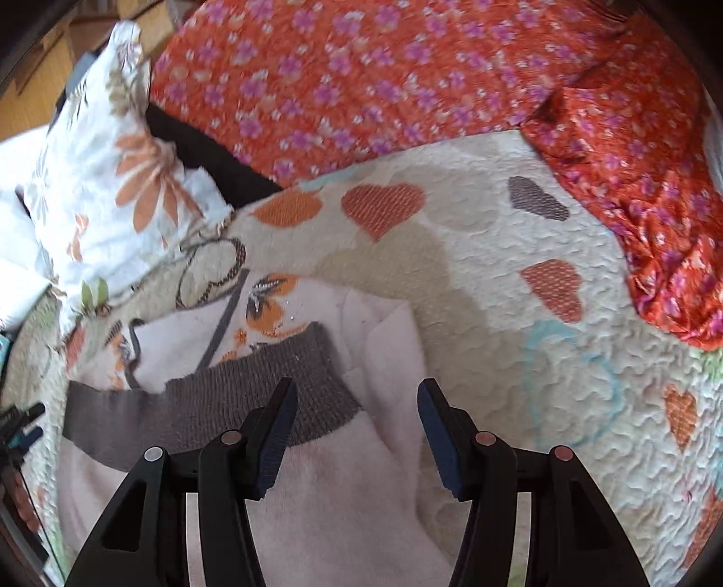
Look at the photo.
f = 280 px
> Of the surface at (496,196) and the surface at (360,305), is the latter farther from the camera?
No
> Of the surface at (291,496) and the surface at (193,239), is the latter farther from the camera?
Yes
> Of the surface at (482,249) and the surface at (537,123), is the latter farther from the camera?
Yes
